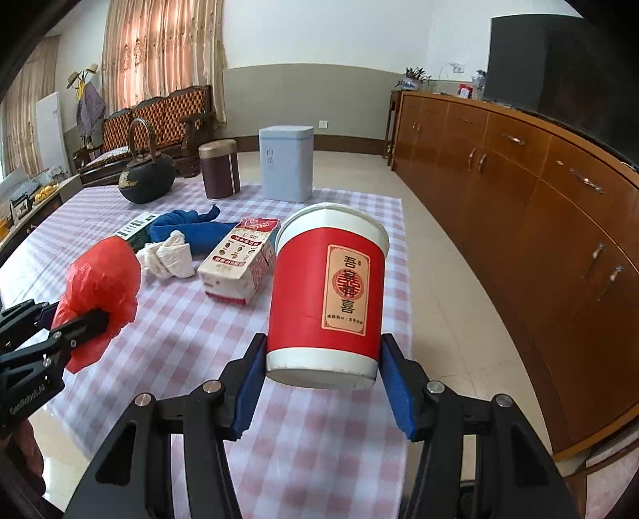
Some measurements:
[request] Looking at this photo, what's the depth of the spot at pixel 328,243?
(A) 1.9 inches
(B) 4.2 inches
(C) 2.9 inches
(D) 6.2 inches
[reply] (B)
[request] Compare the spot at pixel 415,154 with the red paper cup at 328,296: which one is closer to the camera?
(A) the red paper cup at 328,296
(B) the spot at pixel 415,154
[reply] (A)
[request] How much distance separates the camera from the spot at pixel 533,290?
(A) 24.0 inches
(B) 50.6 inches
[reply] (A)
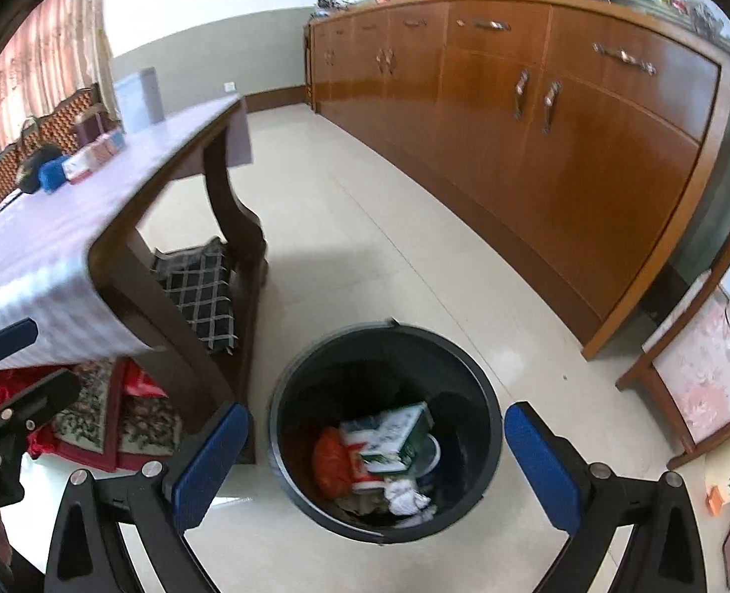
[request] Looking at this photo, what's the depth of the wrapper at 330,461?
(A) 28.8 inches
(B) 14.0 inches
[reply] (B)
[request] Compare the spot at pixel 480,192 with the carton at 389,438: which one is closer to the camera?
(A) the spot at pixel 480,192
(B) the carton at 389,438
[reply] (B)
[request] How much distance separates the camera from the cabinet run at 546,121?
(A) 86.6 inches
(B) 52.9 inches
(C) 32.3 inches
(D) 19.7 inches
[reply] (D)
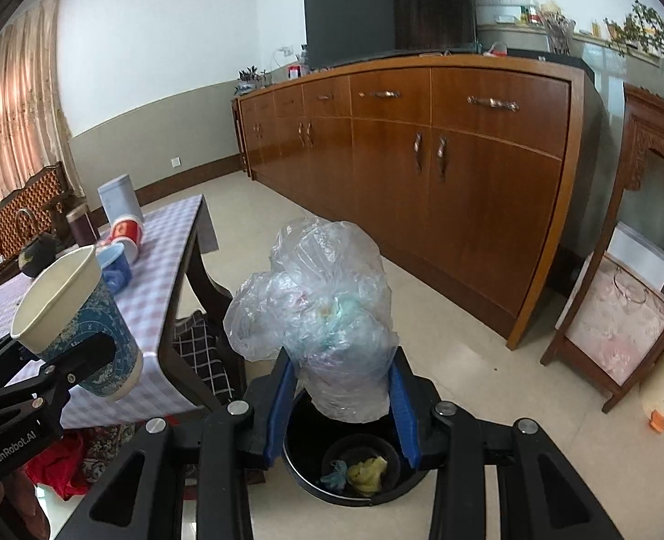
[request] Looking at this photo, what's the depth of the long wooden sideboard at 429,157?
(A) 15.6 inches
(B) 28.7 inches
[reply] (B)
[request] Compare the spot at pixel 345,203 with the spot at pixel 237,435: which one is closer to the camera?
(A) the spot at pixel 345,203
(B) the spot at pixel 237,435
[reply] (B)
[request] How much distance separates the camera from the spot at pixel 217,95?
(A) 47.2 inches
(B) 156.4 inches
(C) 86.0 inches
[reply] (C)
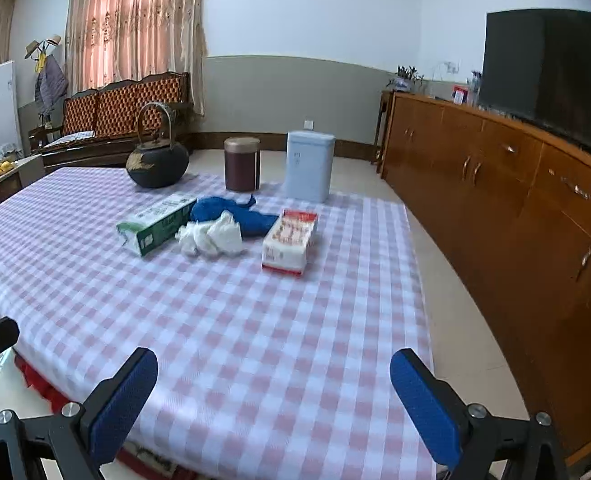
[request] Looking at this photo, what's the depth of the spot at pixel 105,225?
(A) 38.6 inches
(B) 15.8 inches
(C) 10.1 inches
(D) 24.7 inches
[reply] (B)
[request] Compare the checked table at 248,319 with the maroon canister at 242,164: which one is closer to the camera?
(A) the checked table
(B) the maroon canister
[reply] (A)
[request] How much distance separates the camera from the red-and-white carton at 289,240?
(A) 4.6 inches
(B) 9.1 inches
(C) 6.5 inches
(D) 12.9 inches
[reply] (D)
